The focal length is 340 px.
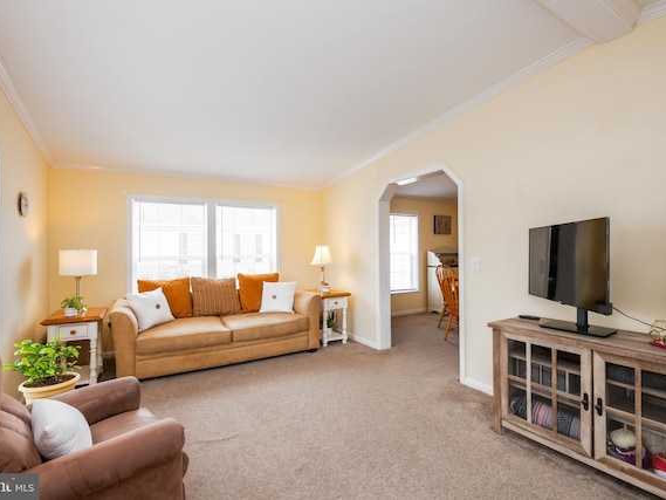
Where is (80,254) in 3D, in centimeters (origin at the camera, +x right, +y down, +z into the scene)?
(-251, 5, 337)

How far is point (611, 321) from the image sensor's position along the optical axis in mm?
2148

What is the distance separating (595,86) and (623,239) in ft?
3.35

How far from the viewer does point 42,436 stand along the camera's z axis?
119cm

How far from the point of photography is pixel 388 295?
4.35 meters

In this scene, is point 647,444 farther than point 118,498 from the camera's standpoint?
Yes

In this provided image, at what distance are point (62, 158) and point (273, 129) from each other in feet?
8.39

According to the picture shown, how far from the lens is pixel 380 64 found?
7.72ft

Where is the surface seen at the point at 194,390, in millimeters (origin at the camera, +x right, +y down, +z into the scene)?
(-1269, 1291, 3117)

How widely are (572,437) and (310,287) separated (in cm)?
397

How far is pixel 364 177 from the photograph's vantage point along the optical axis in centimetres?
454

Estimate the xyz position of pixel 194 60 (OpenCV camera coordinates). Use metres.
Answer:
(-0.89, -1.22, 2.18)

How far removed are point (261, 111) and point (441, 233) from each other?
5.10 meters

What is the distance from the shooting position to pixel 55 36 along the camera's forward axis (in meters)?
1.91

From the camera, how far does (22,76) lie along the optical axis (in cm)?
229

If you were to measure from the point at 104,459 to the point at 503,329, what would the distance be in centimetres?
223

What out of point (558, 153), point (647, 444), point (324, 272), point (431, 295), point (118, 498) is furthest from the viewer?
point (431, 295)

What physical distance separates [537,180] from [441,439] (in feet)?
6.54

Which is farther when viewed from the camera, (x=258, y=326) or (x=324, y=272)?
(x=324, y=272)

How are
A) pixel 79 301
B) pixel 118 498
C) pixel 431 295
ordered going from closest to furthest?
pixel 118 498
pixel 79 301
pixel 431 295

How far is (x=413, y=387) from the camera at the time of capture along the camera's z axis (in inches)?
123

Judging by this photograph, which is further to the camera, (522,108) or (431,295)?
(431,295)

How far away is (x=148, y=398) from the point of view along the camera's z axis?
295 cm
